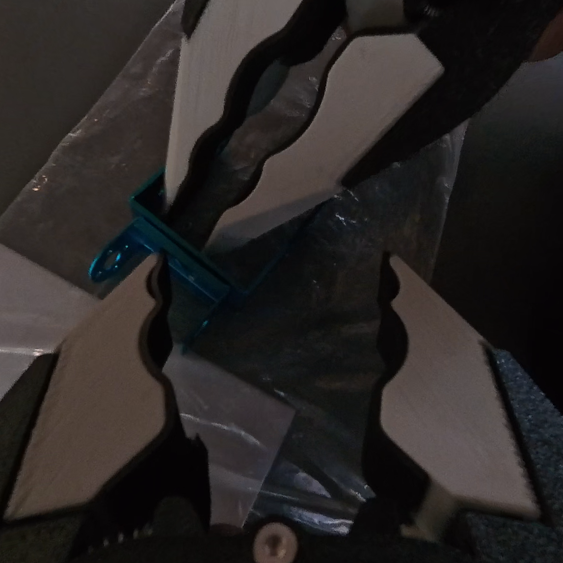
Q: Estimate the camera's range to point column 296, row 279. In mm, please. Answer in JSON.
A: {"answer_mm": 175}
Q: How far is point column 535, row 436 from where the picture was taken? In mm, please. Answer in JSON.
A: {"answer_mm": 69}
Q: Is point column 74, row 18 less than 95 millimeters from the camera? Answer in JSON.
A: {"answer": false}
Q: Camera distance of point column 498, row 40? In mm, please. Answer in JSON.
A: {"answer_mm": 100}
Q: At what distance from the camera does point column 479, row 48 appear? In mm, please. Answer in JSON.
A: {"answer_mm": 102}
